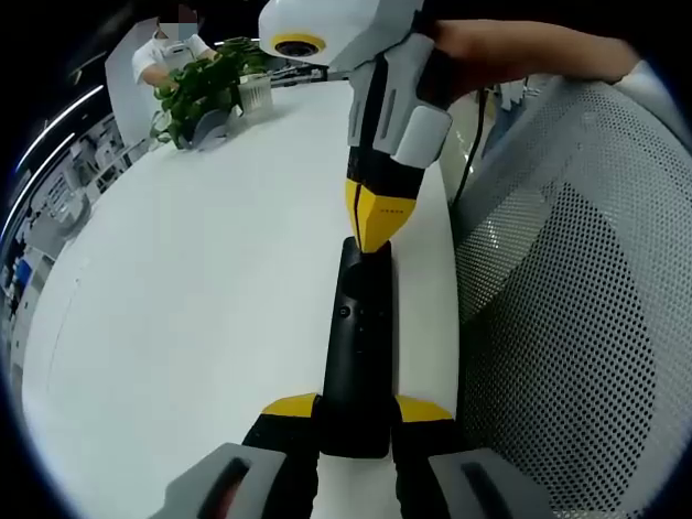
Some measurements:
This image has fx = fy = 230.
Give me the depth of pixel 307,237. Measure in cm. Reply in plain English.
Pixel 307,237 has a depth from the camera of 20.1 cm.
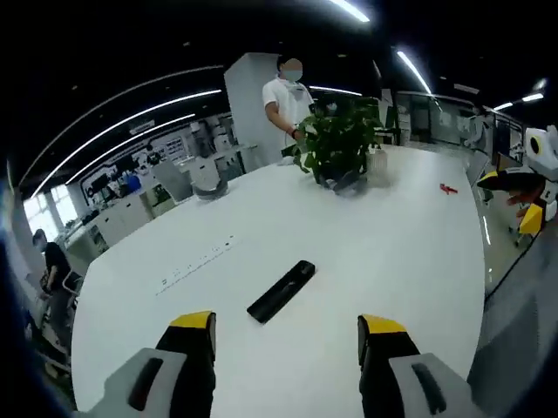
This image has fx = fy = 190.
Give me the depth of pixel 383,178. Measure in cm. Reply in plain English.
Pixel 383,178 has a depth from the camera of 60.9 cm.
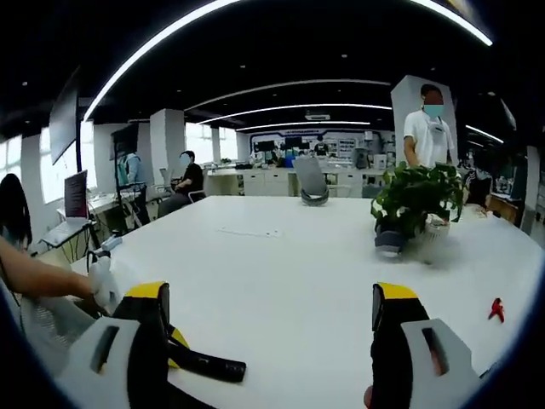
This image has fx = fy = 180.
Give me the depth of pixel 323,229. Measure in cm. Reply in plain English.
Pixel 323,229 has a depth from the camera of 70.2 cm.
